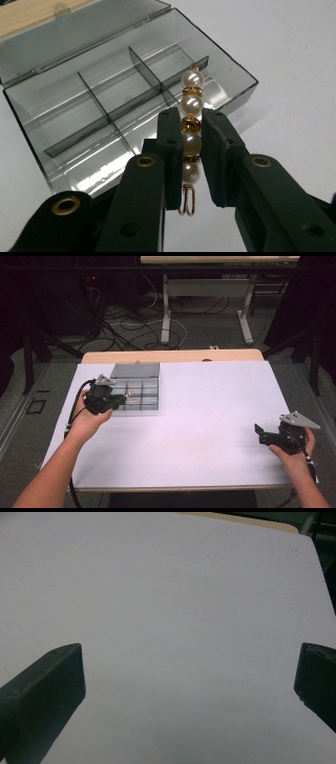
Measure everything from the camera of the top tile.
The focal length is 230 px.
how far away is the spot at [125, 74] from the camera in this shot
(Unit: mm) Approx. 255 mm.
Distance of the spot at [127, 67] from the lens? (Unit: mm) Approx. 257 mm.
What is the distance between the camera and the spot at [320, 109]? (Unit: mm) Approx. 232 mm.
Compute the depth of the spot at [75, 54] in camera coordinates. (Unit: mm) Approx. 215 mm.
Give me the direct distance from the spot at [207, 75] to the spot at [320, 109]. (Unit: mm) Approx. 124 mm.
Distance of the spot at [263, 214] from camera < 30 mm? No.
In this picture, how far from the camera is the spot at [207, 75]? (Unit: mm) Approx. 250 mm.
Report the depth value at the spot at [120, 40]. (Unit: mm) Approx. 231 mm.
